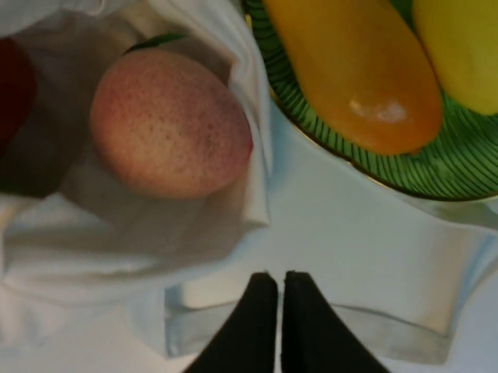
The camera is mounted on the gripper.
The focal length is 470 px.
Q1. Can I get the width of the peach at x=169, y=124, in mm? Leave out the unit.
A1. 69

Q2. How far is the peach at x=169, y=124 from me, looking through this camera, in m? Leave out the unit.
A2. 0.206

